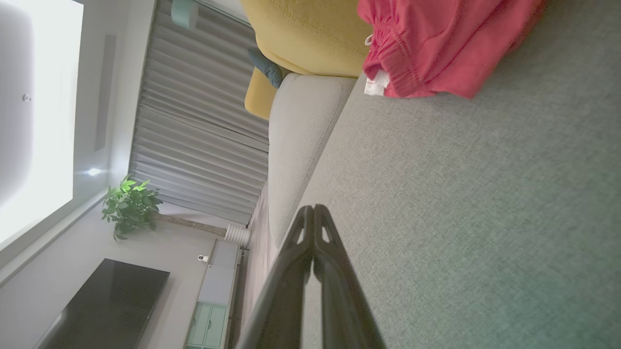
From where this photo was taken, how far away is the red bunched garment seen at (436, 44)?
5.3 inches

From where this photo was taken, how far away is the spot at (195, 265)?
124.3 inches

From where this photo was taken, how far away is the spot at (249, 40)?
126.5 inches

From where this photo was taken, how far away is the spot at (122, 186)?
126.0 inches

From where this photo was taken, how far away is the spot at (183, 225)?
144.6 inches

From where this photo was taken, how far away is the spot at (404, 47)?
5.7 inches

